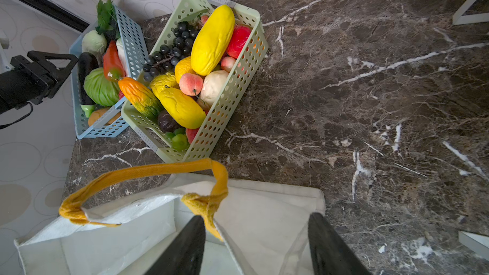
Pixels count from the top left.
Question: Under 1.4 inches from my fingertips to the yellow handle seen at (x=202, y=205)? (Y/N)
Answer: N

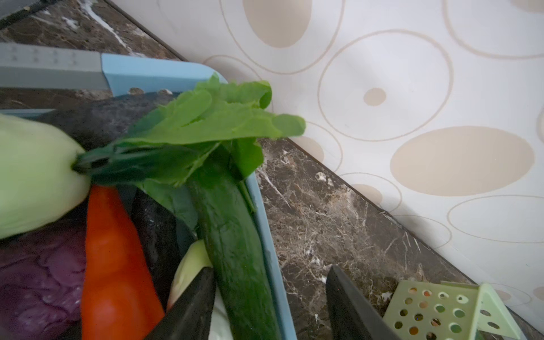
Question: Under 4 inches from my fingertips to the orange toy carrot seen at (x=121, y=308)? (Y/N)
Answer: Y

